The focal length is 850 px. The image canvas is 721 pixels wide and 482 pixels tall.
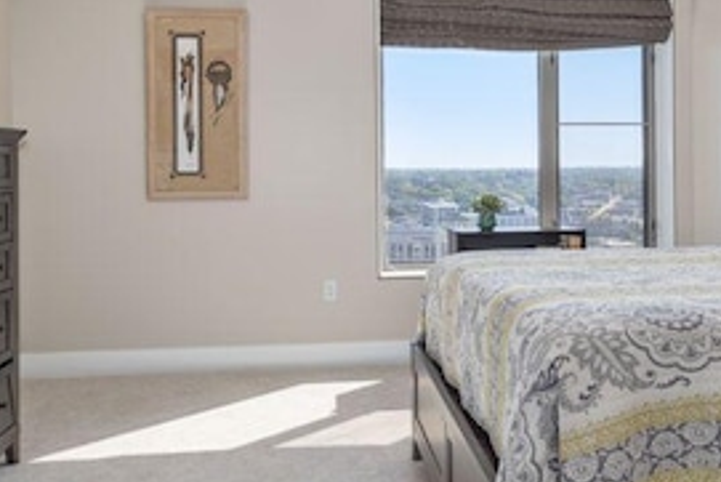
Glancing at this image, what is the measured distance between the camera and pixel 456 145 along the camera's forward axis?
203 inches

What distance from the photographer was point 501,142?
204 inches

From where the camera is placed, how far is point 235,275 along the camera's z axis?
491cm

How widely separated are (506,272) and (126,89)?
3.07 m

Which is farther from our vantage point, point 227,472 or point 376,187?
point 376,187

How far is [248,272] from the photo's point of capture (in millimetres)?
4920

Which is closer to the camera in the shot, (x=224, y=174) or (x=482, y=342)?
(x=482, y=342)

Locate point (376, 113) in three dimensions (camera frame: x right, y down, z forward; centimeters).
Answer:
(10, -75, 494)

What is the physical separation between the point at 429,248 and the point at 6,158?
2.65 meters

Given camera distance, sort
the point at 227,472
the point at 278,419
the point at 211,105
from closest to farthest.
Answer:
the point at 227,472 → the point at 278,419 → the point at 211,105

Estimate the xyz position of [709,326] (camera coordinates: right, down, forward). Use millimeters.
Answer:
(660, 160, 1582)

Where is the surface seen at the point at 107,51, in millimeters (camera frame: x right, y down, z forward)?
(-1408, -1060, 4793)

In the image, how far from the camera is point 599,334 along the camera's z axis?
1550 mm

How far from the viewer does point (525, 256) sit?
2.89 m

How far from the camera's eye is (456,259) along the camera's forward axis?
2969 millimetres

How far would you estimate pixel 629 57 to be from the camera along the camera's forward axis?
5220 mm

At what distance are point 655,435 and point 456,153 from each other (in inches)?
147

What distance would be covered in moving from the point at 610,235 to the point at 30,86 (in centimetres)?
354

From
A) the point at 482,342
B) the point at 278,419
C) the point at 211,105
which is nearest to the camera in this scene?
the point at 482,342

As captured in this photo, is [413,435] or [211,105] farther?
[211,105]

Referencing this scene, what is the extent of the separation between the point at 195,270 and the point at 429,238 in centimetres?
141

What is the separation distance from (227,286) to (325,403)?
1.12 m

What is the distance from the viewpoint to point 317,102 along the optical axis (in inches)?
193
